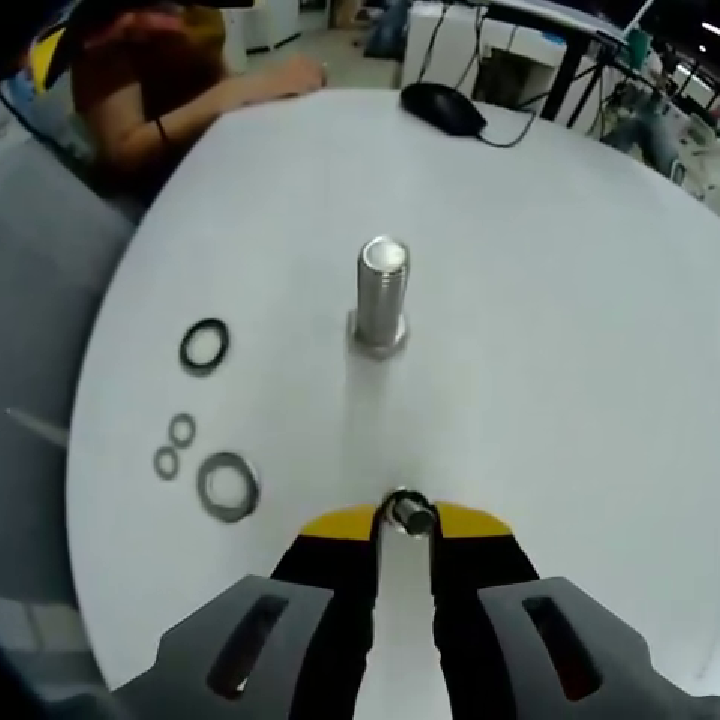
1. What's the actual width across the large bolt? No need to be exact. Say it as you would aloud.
Two centimetres.
